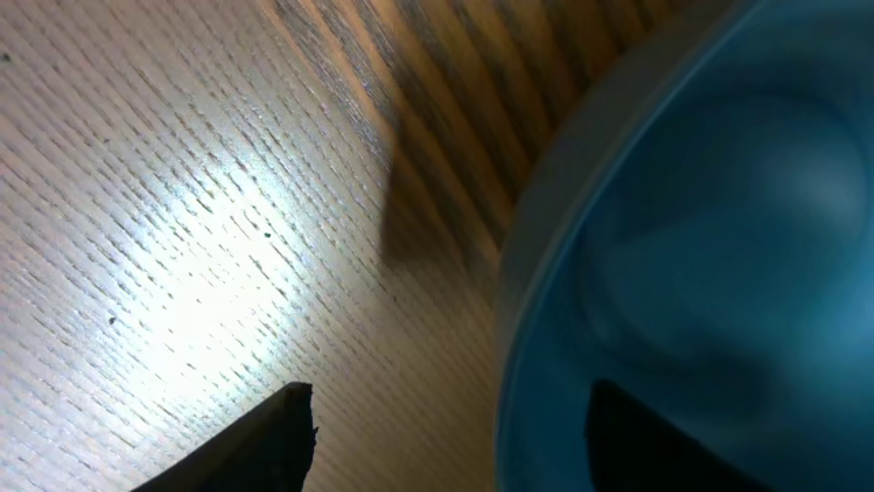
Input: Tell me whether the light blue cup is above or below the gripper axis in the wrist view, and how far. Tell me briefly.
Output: I'd say 9 millimeters up.
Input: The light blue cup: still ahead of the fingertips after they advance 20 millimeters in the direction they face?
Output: Yes
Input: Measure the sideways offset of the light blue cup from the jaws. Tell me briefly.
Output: From here, 74 millimeters to the right.
